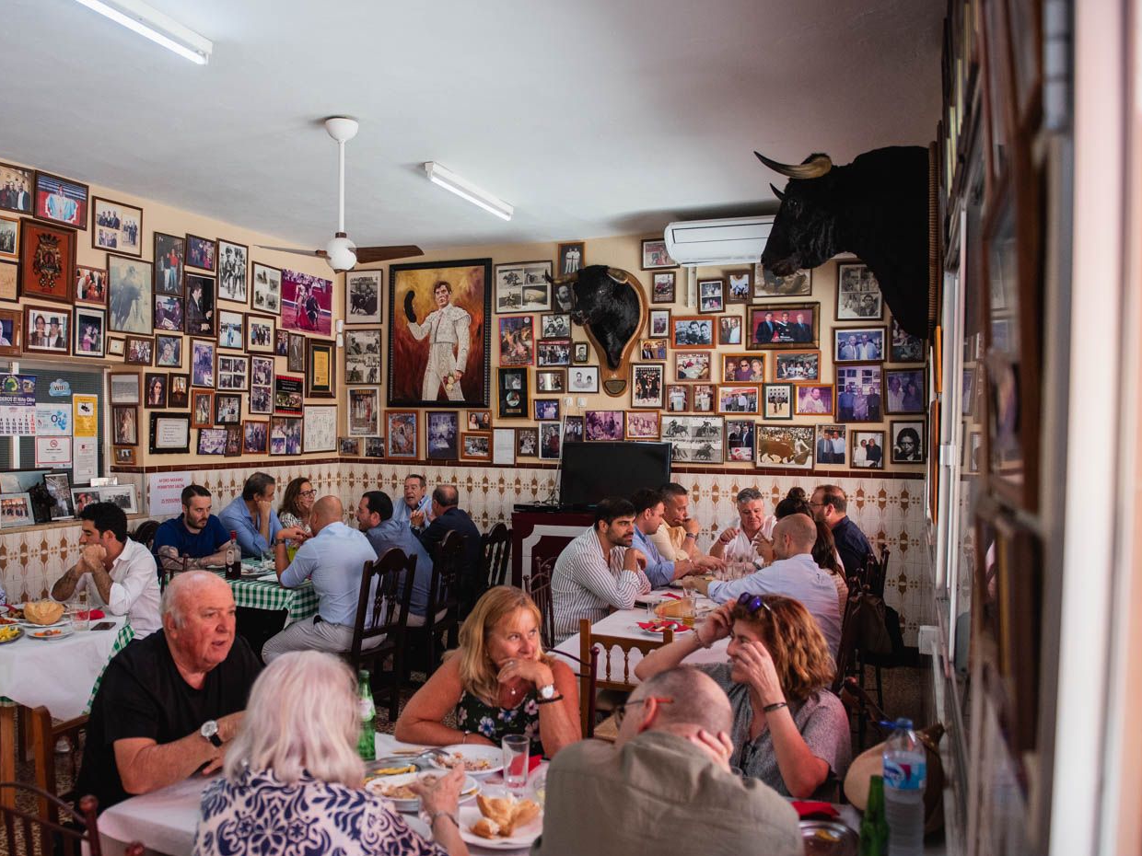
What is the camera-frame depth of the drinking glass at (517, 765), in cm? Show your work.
Opposite edges: (515, 734), (515, 796)
Actual size parallel to the image plane ≈ 17.1 cm
Size in pixels = 796 − 734 = 62 px
Focal length ≈ 930 px
Distance from the camera = focal length × actual size / size in pixels = 930 × 17.1 / 62 = 256.5 cm
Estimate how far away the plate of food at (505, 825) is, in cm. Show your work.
Opposite edges: (459, 821), (542, 825)
Actual size parallel to the image plane ≈ 21.0 cm
Size in pixels = √((542 − 459)² + (825 − 821)²) = 83 px
Distance from the camera = focal length × actual size / size in pixels = 930 × 21.0 / 83 = 235.3 cm
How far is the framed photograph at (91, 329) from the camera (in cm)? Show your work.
Opposite edges: (89, 307), (88, 357)
Actual size parallel to the image plane ≈ 36.2 cm
Size in pixels = √((89 − 88)² + (357 − 307)²) = 50 px
Distance from the camera = focal length × actual size / size in pixels = 930 × 36.2 / 50 = 673.3 cm
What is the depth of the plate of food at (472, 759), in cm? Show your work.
Opposite edges: (434, 761), (502, 761)
Actual size parallel to the image plane ≈ 20.7 cm
Size in pixels = 502 − 434 = 68 px
Distance from the camera = focal length × actual size / size in pixels = 930 × 20.7 / 68 = 283.1 cm
